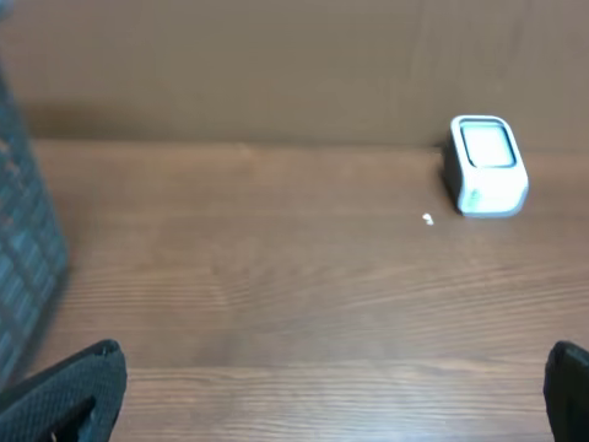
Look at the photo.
the spot at (x=280, y=373) depth (from camera) - 38.0 cm
sensor-to-spot at (x=427, y=74) distance - 56.1 cm
further back: the spot at (x=303, y=222) or the spot at (x=194, y=160) - the spot at (x=194, y=160)
distant one of the spot at (x=3, y=145), the spot at (x=486, y=289) - the spot at (x=486, y=289)
the spot at (x=53, y=398) distance to camera - 7.3 cm
est. distance the spot at (x=194, y=160) to the spot at (x=486, y=289) - 43.2 cm
